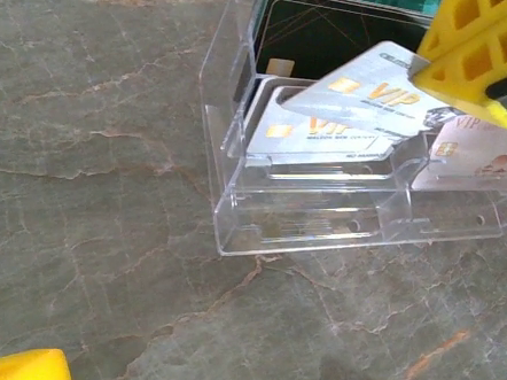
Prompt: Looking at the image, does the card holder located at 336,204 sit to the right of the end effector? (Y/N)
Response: Y

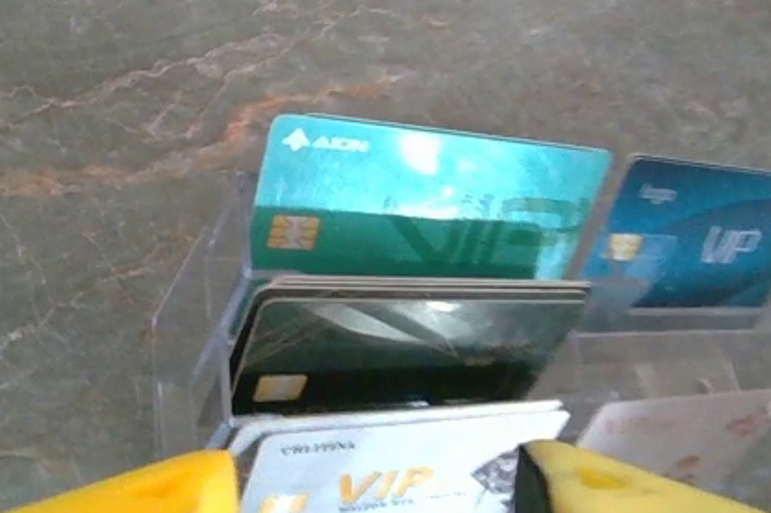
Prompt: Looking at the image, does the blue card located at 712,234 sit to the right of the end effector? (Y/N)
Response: Y

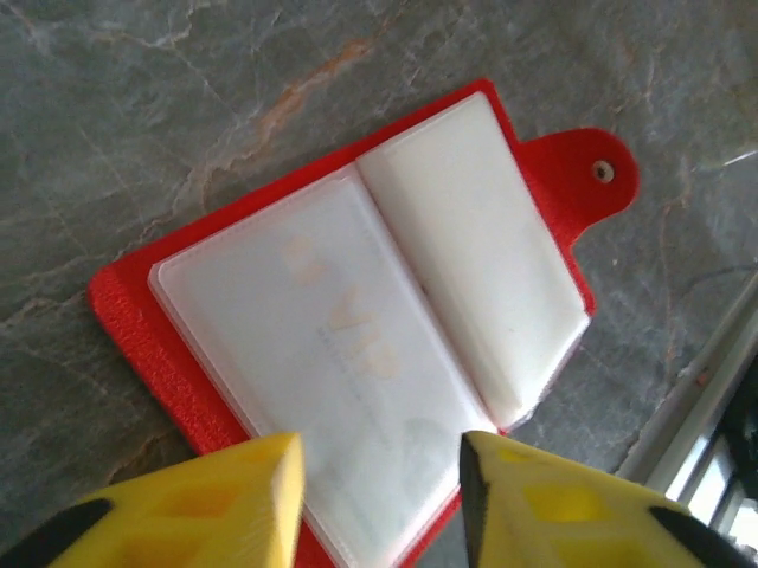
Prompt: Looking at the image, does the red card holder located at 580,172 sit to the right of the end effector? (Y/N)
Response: Y

